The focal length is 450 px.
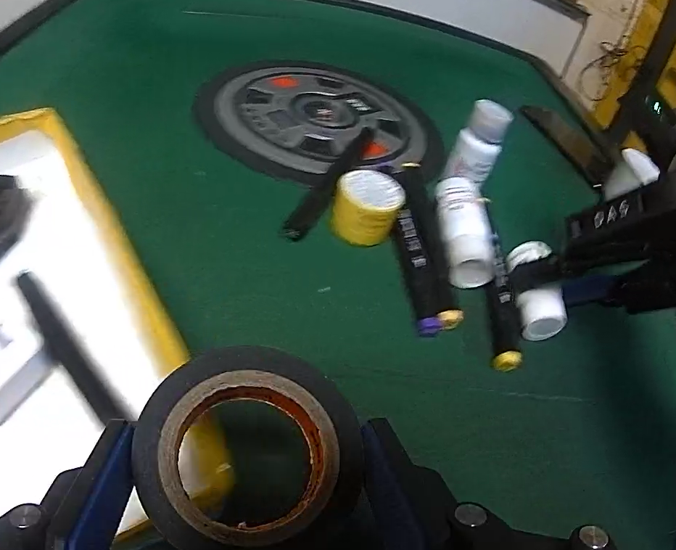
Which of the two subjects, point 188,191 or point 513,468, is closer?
point 513,468

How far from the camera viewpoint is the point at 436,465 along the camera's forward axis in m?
0.20

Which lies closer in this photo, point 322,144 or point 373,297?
point 373,297

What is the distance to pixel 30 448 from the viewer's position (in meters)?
0.15

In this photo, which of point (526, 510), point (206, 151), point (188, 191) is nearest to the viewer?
point (526, 510)

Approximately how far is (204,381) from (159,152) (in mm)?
242

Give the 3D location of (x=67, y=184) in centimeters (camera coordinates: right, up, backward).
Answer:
(-16.6, 6.1, -24.1)

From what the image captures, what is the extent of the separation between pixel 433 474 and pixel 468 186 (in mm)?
245

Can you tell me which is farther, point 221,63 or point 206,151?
point 221,63

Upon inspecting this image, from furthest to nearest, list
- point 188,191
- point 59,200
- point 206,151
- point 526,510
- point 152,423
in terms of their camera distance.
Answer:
1. point 206,151
2. point 188,191
3. point 59,200
4. point 526,510
5. point 152,423

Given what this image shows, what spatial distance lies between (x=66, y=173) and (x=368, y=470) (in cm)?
25.5

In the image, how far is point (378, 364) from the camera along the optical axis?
0.754 feet

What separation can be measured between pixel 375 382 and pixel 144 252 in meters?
0.15

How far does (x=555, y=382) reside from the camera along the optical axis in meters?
0.26

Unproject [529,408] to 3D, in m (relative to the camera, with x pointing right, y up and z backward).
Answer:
(0.116, -0.074, -0.238)

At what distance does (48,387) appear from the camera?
16.7cm

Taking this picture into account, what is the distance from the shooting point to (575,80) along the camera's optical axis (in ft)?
4.50

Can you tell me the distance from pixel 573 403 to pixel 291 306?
18.8 centimetres

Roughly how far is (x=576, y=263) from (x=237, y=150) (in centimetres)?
24.2

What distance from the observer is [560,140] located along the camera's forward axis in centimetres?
48.3

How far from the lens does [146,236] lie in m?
0.24

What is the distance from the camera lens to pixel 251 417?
0.19 metres

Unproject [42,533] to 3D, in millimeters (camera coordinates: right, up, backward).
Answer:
(-51, -46, -57)
